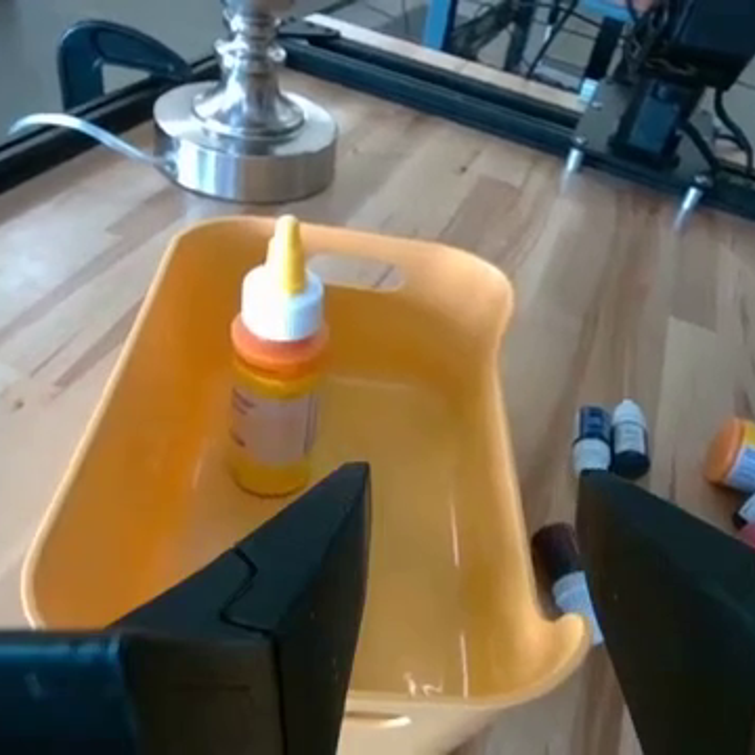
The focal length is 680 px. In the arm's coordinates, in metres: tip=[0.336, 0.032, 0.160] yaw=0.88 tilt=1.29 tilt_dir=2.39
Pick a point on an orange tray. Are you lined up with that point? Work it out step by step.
Orange tray: pixel (466, 651)
Where the gripper would land, going straight down: (405, 721)
Error right in the image ~ 0.035 m
Error up in the image ~ 0.066 m
Image right, in the arm's axes = (cos(yaw), sin(yaw)) = (cos(0.88), sin(0.88)) = (0.637, 0.771)
Image up, in the arm's axes = (-sin(yaw), cos(yaw)) = (-0.771, 0.637)
Move = error right * image right + error up * image up = 0.035 * (0.637, 0.771) + 0.066 * (-0.771, 0.637) = (-0.029, 0.069) m
New position = tip + move = (0.336, 0.032) + (-0.029, 0.069) = (0.307, 0.101) m
Distance to move = sqrt((-0.029)**2 + 0.069**2) = 0.075 m
Lined up (within 0.02 m)? 0.075 >= 0.02, so no
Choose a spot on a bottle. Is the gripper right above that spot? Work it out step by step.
Bottle: pixel (279, 334)
Where the gripper would land, going straight down: (405, 721)
Error right in the image ~ -0.049 m
Error up in the image ~ 0.118 m
Image right, in the arm's axes = (cos(yaw), sin(yaw)) = (cos(0.88), sin(0.88)) = (0.637, 0.771)
Image up, in the arm's axes = (-sin(yaw), cos(yaw)) = (-0.771, 0.637)
Move = error right * image right + error up * image up = -0.049 * (0.637, 0.771) + 0.118 * (-0.771, 0.637) = (-0.122, 0.037) m
New position = tip + move = (0.336, 0.032) + (-0.122, 0.037) = (0.214, 0.069) m
Distance to move = sqrt((-0.122)**2 + 0.037**2) = 0.127 m
Lined up (within 0.02 m)? 0.127 >= 0.02, so no
